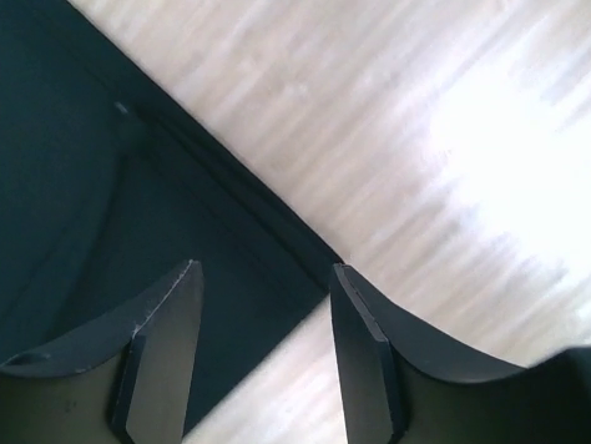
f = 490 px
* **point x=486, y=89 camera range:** 0.230 meters.
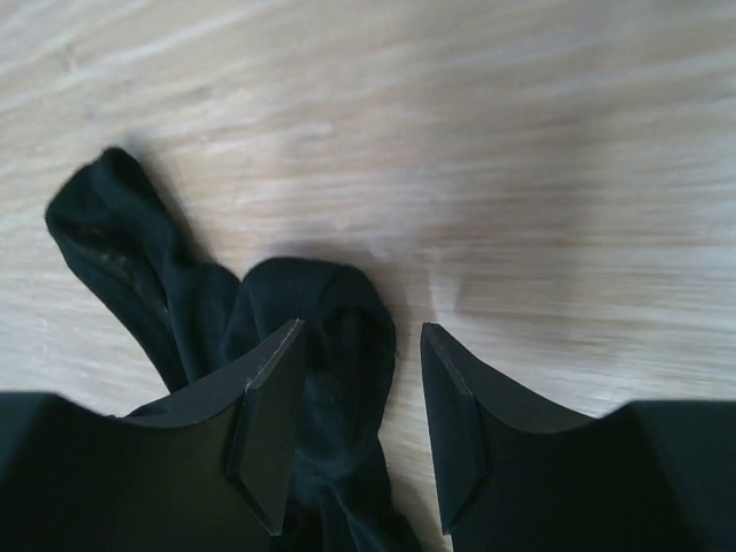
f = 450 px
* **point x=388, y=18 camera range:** 0.134 meters.
